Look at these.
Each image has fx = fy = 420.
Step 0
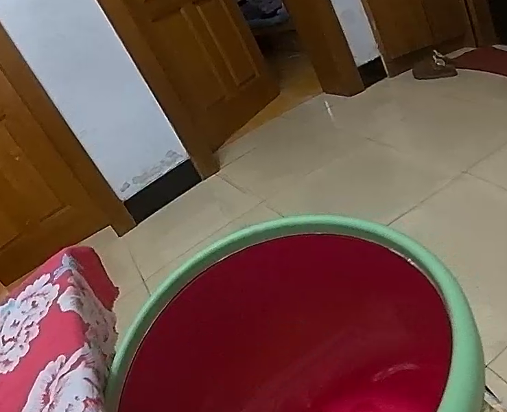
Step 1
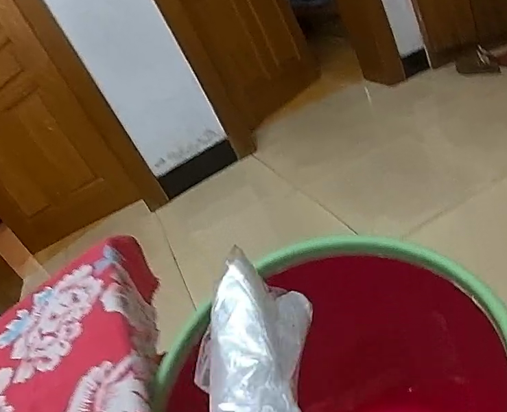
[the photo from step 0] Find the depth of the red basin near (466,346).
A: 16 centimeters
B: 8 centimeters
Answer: A
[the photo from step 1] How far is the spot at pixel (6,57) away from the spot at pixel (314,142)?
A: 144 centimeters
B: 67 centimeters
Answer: A
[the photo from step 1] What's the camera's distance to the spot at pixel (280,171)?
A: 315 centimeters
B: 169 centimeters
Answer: B
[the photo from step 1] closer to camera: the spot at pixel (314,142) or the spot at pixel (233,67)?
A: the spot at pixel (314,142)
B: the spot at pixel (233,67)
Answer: A
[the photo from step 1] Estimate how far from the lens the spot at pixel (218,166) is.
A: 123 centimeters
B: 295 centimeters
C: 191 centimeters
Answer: C
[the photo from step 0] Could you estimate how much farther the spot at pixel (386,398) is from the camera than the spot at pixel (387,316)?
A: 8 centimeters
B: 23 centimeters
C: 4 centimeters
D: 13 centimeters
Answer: A
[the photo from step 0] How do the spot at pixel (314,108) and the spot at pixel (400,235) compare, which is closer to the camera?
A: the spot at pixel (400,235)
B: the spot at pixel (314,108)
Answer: A
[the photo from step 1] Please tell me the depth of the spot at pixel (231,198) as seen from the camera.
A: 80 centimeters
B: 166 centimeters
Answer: B
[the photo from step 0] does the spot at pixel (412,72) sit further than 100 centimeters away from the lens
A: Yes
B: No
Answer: A
